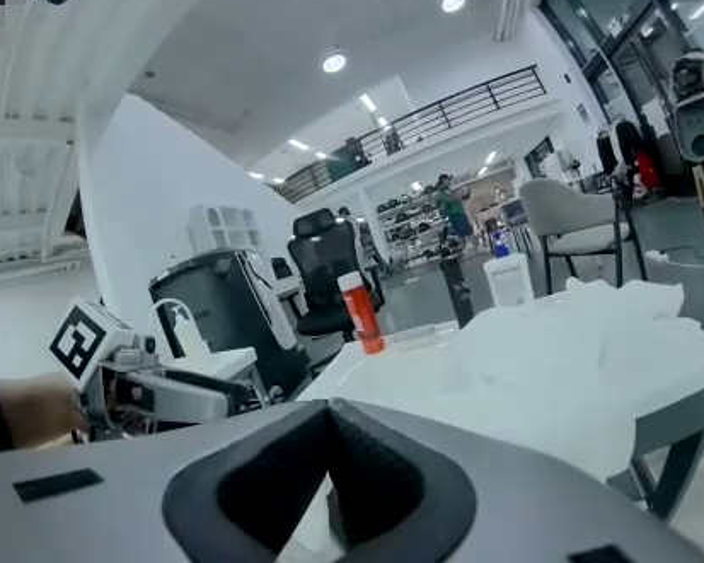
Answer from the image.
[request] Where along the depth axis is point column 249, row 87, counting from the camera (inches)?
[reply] Roughly 196.5 in.
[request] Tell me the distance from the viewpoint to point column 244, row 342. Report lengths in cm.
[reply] About 143.4 cm from the camera.
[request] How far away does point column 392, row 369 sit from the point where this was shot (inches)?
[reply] It's 21.5 in away.
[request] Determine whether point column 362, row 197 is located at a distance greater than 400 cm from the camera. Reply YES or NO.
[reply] YES.
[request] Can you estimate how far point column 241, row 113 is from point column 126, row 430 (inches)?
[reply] Straight line: 307.3 in.
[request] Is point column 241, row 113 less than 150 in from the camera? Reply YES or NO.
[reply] NO.
